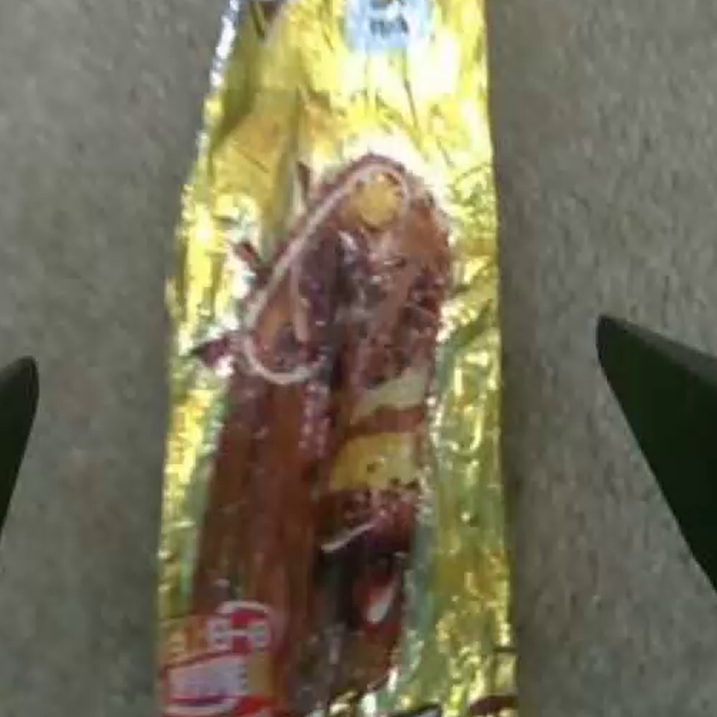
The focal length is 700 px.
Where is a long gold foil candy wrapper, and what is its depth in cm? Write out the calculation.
Position in the image: (337, 663)
Opposite edges: (169, 299), (497, 286)
Span in pixels = √((497 - 169)² + (299 - 286)²) = 328 px
Actual span ≈ 7.1 cm
Depth = focal length × actual span / span in pixels = 700 × 7.1 / 328 = 15.2 cm
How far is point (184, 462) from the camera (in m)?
0.15
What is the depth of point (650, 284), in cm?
16.5
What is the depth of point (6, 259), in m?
0.17
